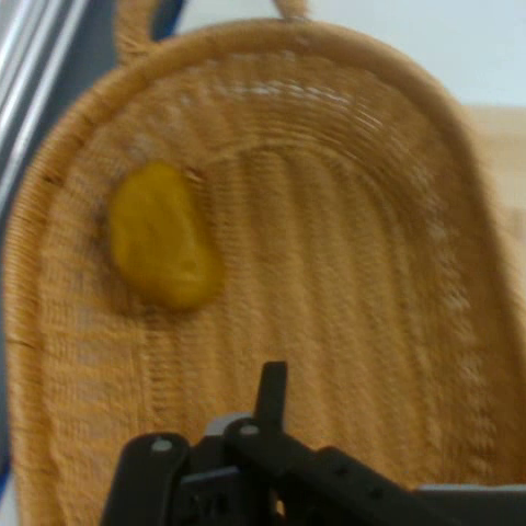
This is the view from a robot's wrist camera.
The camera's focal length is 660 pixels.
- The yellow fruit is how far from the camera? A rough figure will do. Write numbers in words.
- Three hundred sixty-eight millimetres
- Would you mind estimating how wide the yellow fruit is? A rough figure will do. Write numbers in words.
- Fifty-six millimetres
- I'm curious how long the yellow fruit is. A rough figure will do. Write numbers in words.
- Eighty-five millimetres
